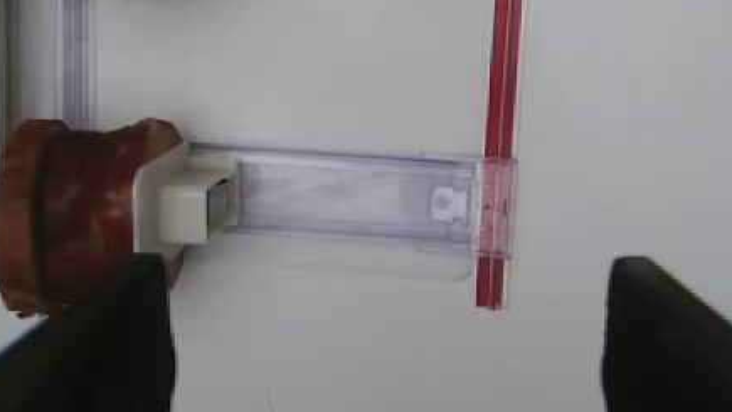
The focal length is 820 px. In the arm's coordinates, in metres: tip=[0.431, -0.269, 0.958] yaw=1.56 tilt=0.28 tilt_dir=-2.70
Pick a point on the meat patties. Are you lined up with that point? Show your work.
Meat patties: pixel (76, 212)
Where the gripper would land: (449, 117)
Error right in the image ≈ -0.117 m
Error up in the image ≈ -0.024 m
Image right, in the arm's axes = (cos(yaw), sin(yaw)) = (cos(1.56), sin(1.56)) = (0.011, 1.000)
Image up, in the arm's axes = (-sin(yaw), cos(yaw)) = (-1.000, 0.011)
Move = error right × image right + error up × image up = -0.117 × (0.011, 1.000) + (-0.024) × (-1.000, 0.011) = (0.023, -0.117) m
Target = tip + move = (0.431, -0.269) + (0.023, -0.117) = (0.454, -0.386) m
Length of the move = √(0.023² + (-0.117)²) = 0.119 m
Lined up (within 0.02 m)? 0.119 ≥ 0.02, so no
